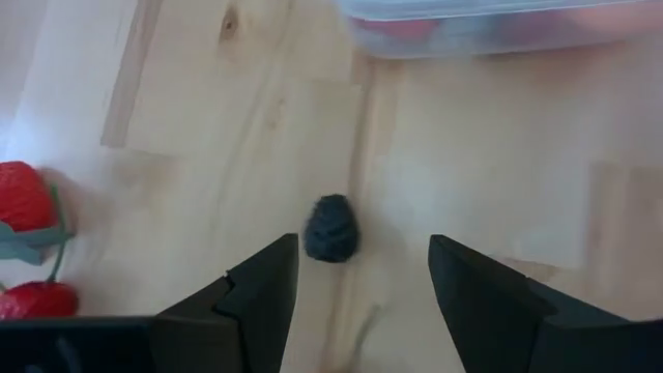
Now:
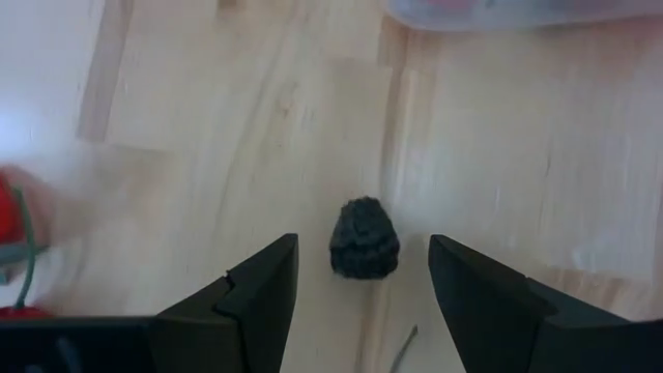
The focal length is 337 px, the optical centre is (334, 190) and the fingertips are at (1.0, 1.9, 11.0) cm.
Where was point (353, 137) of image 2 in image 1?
[328, 145]
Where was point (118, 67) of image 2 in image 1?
[137, 90]
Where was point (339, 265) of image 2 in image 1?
[310, 250]
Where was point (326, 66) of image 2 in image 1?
[307, 86]
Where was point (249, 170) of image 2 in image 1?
[242, 173]
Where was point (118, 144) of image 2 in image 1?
[135, 150]
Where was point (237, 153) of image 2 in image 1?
[233, 159]
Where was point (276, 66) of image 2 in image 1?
[265, 87]
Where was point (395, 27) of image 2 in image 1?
[364, 55]
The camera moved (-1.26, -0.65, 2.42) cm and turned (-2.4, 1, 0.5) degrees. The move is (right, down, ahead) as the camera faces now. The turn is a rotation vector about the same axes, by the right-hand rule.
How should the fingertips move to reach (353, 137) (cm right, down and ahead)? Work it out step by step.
Same point in image 1: (328, 145)
Lens distortion: small
Without the rotation = (328, 145) rotated by (2.4, -1, -0.5) degrees = (322, 131)
Parallax in x = 322 - 353 = -31 px
Pixels from centre = 322 - 334 = -12 px
Depth = (focal length · move right - pixels from centre · move ahead) / parallax = (337 · (-1.26) - (-12) · 2.42) / (-31) = (-424.62 - (-29.04)) / (-31) = -395.58 / (-31) = 12.8 cm
Right of the camera = (x - centre x) · depth / focal length = (353 - 334) · 12.8 / 337 = 0.7 cm
Down from the camera = (y - centre y) · depth / focal length = (137 - 190) · 12.8 / 337 = -2.0 cm
From the fingertips = (right, down, depth) - fingertips = (0.7, -2.0, 12.8) - (1.0, 1.9, 11.0) = (-0.3, -3.9, 1.8) cm
Would the fingertips close on that exact spot? no
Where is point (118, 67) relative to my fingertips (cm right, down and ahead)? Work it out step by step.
Same point in image 1: (137, 90)
Lens distortion: small
Without the rotation = (137, 90) rotated by (2.4, -1, -0.5) degrees = (125, 75)
Parallax in y = 75 - 67 = 8 px, too small to triangulate
Estimated depth ≈ 13.0 cm
Right of the camera ≈ -8.5 cm
Down from the camera ≈ -4.8 cm
From the fingertips = (right, down, depth) - fingertips = (-8.5, -4.8, 13.0) - (1.0, 1.9, 11.0) = (-9.5, -6.7, 2.0) cm
Would the fingertips close on that exact spot? no
